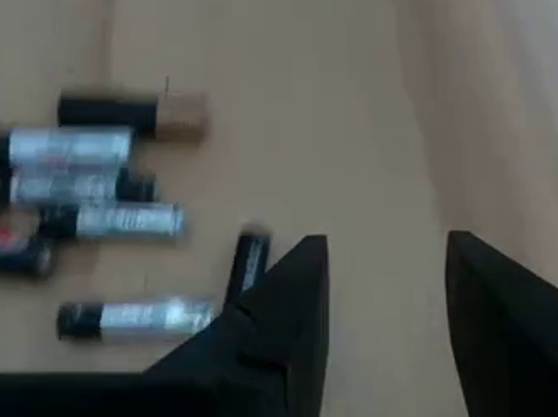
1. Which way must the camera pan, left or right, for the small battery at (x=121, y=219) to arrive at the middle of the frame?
left
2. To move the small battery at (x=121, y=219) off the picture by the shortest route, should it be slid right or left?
left
